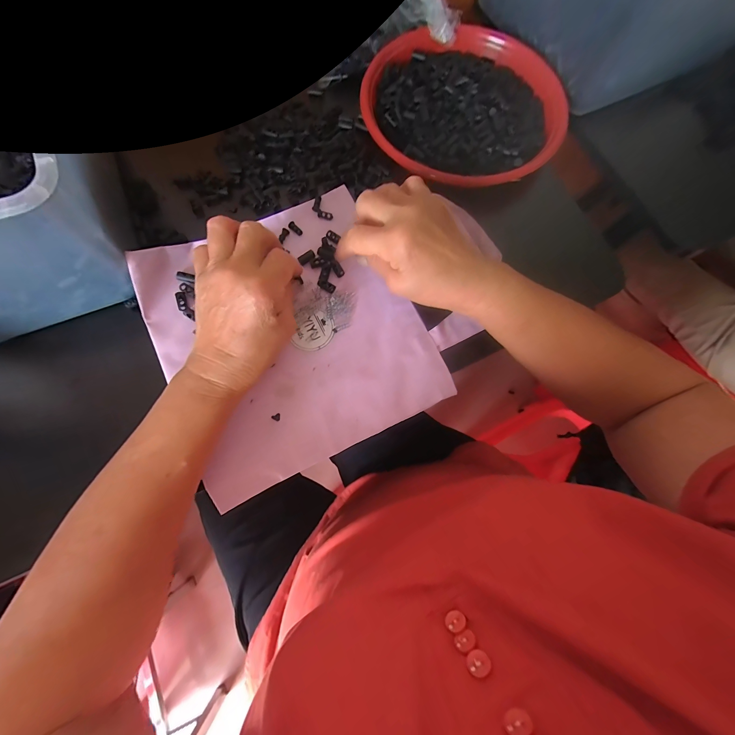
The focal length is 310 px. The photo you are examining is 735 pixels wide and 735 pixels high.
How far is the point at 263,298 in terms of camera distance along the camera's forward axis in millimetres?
224

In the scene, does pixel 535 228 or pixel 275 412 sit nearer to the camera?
pixel 275 412

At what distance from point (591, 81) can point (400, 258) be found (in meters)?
0.375

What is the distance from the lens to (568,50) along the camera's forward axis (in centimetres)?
35.5

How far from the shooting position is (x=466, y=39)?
38.7cm

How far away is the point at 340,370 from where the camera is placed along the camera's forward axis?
0.979 feet

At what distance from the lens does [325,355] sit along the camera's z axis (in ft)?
1.002

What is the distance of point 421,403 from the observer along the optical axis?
302 mm

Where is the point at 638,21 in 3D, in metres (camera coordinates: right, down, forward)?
(0.262, -0.335, 0.301)

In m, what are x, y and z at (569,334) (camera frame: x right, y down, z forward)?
(0.172, -0.028, 0.264)

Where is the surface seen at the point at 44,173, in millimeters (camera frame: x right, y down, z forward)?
(-192, -115, 185)

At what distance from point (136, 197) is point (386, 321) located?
310 mm

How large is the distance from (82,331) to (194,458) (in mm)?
302

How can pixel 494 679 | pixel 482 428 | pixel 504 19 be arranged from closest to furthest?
pixel 494 679, pixel 504 19, pixel 482 428

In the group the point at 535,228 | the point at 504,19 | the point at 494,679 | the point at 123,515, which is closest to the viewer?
the point at 494,679

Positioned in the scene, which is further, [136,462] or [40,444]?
[40,444]

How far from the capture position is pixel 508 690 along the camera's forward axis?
150 mm

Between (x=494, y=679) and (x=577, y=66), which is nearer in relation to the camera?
(x=494, y=679)

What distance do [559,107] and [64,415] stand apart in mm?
694

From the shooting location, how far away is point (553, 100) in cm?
37.1

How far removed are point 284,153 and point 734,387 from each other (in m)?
0.884

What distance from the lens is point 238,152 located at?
1.185ft

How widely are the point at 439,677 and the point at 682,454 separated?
0.785 ft
